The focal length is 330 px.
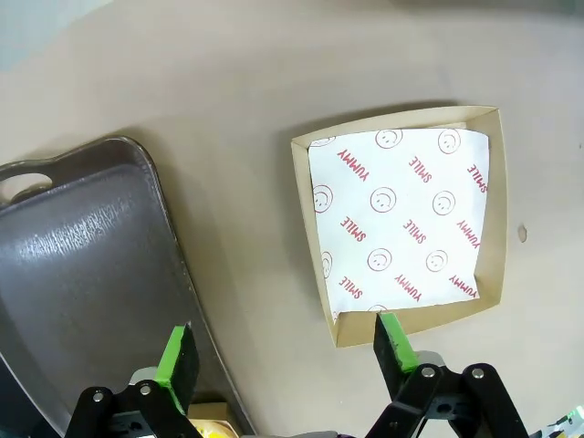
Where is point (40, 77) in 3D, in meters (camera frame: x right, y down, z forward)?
(-0.200, -0.117, 0.190)

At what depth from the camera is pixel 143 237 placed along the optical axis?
0.223m

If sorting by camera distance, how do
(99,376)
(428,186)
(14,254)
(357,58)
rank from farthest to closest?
(99,376), (14,254), (428,186), (357,58)

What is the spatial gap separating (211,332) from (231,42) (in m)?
0.213

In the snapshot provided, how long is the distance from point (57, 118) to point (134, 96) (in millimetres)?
74

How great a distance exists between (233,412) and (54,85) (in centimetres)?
32.2

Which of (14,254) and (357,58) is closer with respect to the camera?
(357,58)

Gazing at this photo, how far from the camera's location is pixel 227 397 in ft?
0.881

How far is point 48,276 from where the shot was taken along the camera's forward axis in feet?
0.779

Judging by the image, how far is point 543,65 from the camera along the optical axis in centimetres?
17.9

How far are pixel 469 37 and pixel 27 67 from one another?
0.341m

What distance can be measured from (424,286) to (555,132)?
16.6 cm

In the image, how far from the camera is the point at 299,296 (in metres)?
0.239

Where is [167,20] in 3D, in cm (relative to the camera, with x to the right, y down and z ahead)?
(-8.3, -13.6, 18.2)

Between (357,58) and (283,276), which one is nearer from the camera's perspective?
(357,58)

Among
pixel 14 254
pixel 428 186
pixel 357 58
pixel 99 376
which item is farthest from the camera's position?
pixel 99 376

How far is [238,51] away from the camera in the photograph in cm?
18.9

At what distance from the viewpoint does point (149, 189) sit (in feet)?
0.695

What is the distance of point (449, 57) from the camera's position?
18.5 centimetres

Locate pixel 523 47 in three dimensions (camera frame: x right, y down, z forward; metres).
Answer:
(0.173, -0.131, 0.177)

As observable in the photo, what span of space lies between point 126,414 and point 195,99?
183 millimetres

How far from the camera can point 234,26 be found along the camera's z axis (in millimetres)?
184
